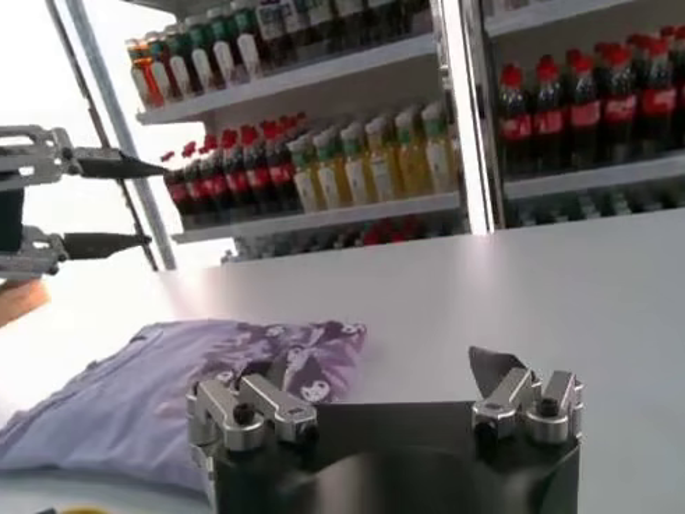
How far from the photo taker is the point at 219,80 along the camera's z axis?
1277 millimetres

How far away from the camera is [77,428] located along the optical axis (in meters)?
0.377

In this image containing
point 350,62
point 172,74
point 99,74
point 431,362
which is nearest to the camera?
point 431,362

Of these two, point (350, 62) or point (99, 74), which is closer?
point (350, 62)

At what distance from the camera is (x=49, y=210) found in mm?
2555

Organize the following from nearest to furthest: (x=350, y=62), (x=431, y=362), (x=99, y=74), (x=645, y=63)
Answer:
(x=431, y=362)
(x=645, y=63)
(x=350, y=62)
(x=99, y=74)

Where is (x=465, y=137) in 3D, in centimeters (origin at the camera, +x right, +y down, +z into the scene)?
(25.4, -24.6, 94.4)

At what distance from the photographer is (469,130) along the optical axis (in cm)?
93.7

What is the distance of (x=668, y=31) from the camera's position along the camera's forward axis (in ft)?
3.347

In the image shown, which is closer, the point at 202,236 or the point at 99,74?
the point at 202,236

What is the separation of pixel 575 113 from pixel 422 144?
1.137 feet

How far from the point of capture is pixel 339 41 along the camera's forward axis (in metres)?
1.120

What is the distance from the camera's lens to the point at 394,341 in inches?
16.58

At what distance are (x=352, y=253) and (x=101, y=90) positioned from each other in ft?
6.345

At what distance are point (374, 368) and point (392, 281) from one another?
164mm

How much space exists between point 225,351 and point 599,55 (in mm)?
1087

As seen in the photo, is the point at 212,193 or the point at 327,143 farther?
the point at 212,193

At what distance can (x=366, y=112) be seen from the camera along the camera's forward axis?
1.420 meters

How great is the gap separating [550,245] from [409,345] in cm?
22.9

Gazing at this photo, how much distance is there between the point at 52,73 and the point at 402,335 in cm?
242.1

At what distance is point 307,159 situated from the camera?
4.084 ft

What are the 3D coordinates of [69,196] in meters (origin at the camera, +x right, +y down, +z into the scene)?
(-1.408, -0.312, 2.466)

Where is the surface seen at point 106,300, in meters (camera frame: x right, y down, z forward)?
(-0.369, 0.069, 0.746)
